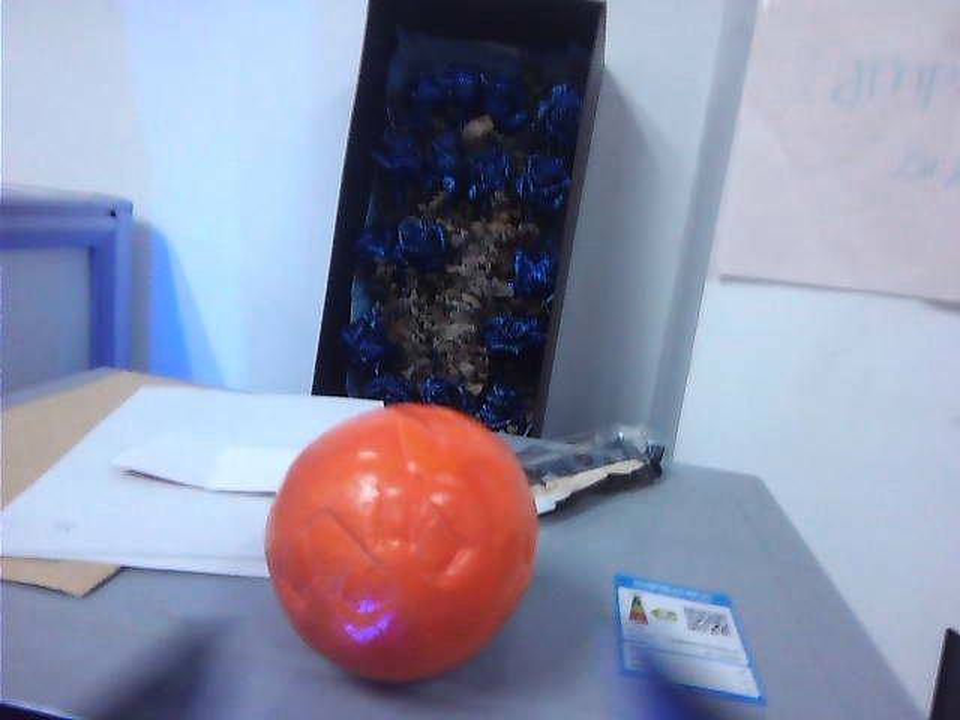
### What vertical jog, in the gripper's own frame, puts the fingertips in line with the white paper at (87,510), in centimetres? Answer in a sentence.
For the arm to point straight at the white paper at (87,510), its up/down shift in the end effector's frame is 10.6 cm down.

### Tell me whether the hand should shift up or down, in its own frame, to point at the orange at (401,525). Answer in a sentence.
For pointing at the orange at (401,525), the required vertical shift in the end effector's frame is down.

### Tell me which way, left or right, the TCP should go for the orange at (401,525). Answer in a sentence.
Aligning the TCP with the orange at (401,525) requires a shift to the left.

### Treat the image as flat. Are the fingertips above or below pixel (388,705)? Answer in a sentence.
In the image, the fingertips are above pixel (388,705).

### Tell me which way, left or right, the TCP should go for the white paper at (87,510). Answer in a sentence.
Aligning the TCP with the white paper at (87,510) requires a shift to the left.

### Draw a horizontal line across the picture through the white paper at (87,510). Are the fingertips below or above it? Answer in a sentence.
In the picture, the fingertips are below the white paper at (87,510).

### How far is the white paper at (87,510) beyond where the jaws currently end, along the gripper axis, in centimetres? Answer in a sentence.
The forward distance from the fingertips along the gripper's pointing direction to the white paper at (87,510) is 12.9 cm.

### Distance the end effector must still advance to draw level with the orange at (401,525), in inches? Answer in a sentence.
The remaining forward travel before the fingers are even with the orange at (401,525) is 2.3 in.

